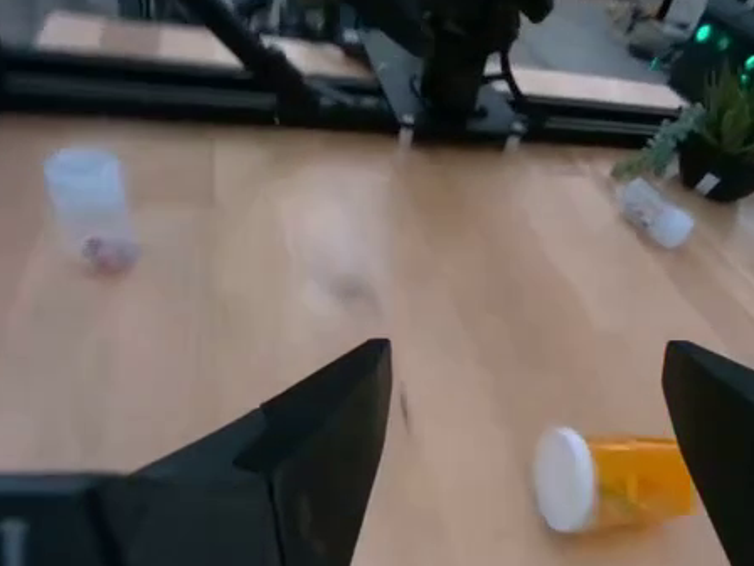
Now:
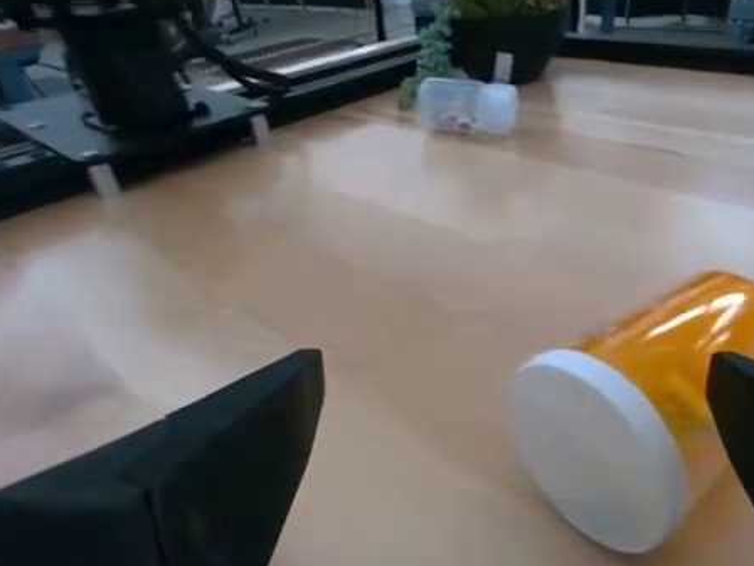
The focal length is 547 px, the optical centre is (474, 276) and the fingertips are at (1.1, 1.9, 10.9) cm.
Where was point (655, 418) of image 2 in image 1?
[593, 491]
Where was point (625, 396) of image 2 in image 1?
[587, 474]
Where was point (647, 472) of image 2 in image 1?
[578, 506]
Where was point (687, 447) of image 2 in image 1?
[602, 509]
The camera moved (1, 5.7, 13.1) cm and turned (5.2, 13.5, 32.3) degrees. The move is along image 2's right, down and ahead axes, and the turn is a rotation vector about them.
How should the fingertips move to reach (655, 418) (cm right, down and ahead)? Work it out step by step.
In image 1: (593, 491)
Lens distortion: small
Without the rotation = (593, 491) rotated by (-5.2, -13.5, -32.3) degrees = (579, 474)
Shift in x = 579 - 655 = -76 px
Pixels from centre = 579 - 474 = 105 px
Depth = (focal length * move right - pixels from centre * move ahead) / shift = (547 * 1 - 105 * 13.1) / (-76) = (547 - 1375.5) / (-76) = -828.5 / (-76) = 10.9 cm
Right of the camera = (x - centre x) * depth / focal length = (655 - 474) * 10.9 / 547 = 3.6 cm
Down from the camera = (y - centre y) * depth / focal length = (418 - 276) * 10.9 / 547 = 2.8 cm
From the fingertips = (right, down, depth) - fingertips = (3.6, 2.8, 10.9) - (1.1, 1.9, 10.9) = (2.5, 0.9, 0.0) cm
Is that point where the fingertips would close? maybe
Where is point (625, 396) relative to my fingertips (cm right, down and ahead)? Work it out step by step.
In image 1: (587, 474)
Lens distortion: small
Without the rotation = (587, 474) rotated by (-5.2, -13.5, -32.3) degrees = (565, 464)
Shift in y = 464 - 396 = 68 px
Pixels from centre = 464 - 276 = 188 px
Depth = (focal length * move down - pixels from centre * move ahead) / shift = (547 * 5.7 - 188 * 13.1) / 68 = (3117.9 - 2462.8) / 68 = 655.1 / 68 = 9.6 cm
Right of the camera = (x - centre x) * depth / focal length = (625 - 474) * 9.6 / 547 = 2.7 cm
Down from the camera = (y - centre y) * depth / focal length = (396 - 276) * 9.6 / 547 = 2.1 cm
From the fingertips = (right, down, depth) - fingertips = (2.7, 2.1, 9.6) - (1.1, 1.9, 10.9) = (1.6, 0.2, -1.3) cm
Is that point where the fingertips would close? yes
